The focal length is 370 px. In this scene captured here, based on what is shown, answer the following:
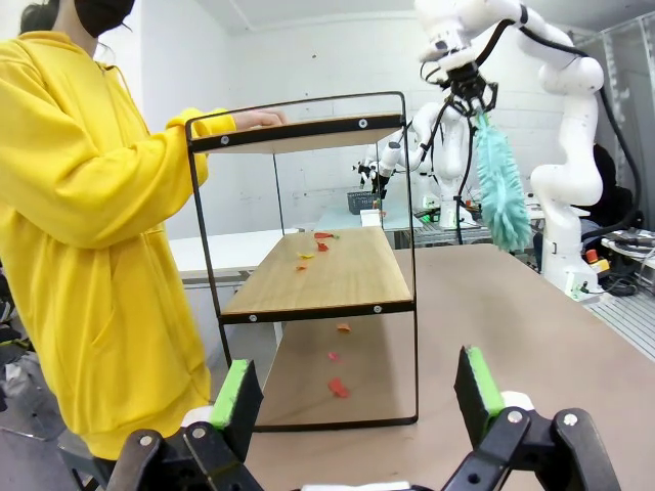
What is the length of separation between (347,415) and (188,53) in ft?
8.899

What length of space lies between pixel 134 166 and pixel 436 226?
6.707 ft

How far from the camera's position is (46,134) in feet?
1.025

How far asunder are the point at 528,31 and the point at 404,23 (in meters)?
3.201

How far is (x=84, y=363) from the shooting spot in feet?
1.268

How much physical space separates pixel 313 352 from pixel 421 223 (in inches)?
66.36

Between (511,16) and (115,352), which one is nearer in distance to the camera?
(115,352)

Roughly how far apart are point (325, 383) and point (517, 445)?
1.457ft

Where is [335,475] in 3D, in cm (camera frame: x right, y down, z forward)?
(0.7, 23.0, 33.3)

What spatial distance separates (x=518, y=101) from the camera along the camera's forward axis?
3.420 m

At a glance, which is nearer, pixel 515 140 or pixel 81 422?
pixel 81 422

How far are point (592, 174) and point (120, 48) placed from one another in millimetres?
2087

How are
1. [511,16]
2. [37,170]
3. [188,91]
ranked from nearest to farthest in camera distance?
1. [37,170]
2. [511,16]
3. [188,91]

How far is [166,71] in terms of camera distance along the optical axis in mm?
2004

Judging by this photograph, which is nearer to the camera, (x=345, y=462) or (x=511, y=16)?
(x=345, y=462)

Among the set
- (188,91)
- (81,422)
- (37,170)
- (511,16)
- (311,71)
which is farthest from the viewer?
(311,71)

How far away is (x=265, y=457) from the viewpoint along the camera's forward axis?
36.6 centimetres

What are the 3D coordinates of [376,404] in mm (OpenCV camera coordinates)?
(62, 197, 447)

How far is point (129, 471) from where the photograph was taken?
0.085m

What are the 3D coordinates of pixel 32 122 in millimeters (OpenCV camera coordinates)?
(-326, -142, 297)

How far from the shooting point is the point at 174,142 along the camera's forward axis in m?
0.381

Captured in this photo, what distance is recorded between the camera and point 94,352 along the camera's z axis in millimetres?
398

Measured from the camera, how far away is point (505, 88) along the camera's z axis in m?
3.391
